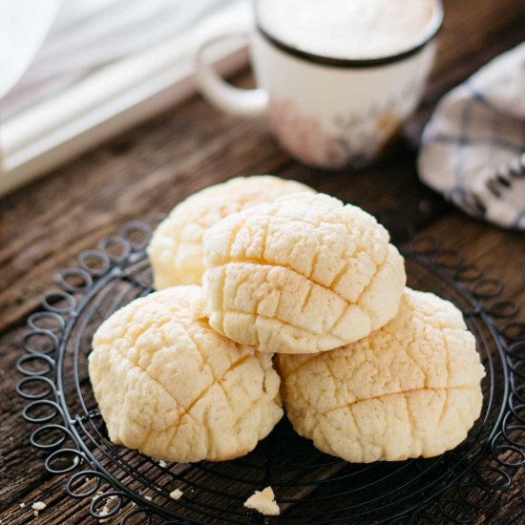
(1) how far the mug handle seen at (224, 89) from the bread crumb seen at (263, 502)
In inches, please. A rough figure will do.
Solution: 12 in
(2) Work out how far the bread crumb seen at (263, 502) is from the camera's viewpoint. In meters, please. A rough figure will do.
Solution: 0.49 m
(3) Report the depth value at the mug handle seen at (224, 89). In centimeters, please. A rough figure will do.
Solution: 71 cm
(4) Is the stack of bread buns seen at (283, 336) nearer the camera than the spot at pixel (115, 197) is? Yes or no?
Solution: Yes
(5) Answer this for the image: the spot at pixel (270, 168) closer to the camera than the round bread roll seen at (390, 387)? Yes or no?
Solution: No
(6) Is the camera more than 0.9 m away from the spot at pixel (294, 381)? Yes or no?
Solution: No
